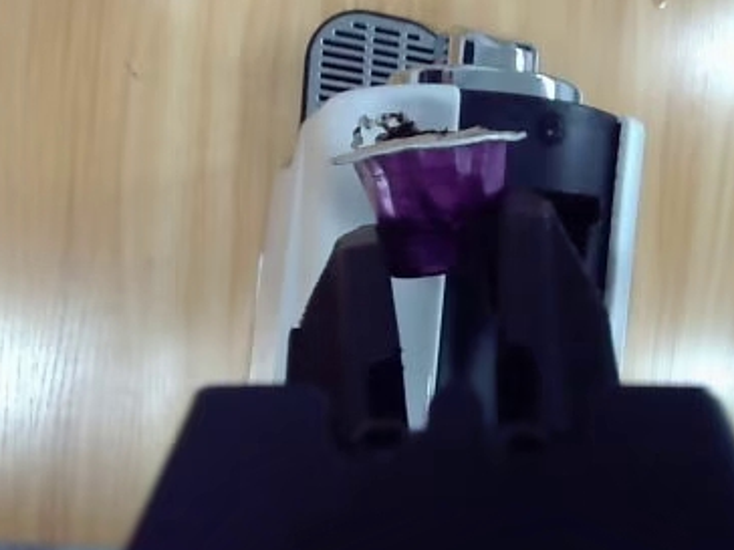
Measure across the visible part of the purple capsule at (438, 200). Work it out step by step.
Physical size ~ 2.6 cm
Endpoints: (426, 133), (451, 266)
Size in pixels = sqrt((451 - 426)**2 + (266 - 133)**2) = 135 px
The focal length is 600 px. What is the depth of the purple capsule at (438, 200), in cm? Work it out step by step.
Depth = focal length * physical size / size in pixels = 600 * 2.6 / 135 = 11.6 cm
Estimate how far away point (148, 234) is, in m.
0.318
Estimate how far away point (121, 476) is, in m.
0.322
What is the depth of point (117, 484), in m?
0.322
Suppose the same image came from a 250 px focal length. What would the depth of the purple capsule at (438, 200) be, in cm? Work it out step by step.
Depth = focal length * physical size / size in pixels = 250 * 2.6 / 135 = 4.8 cm
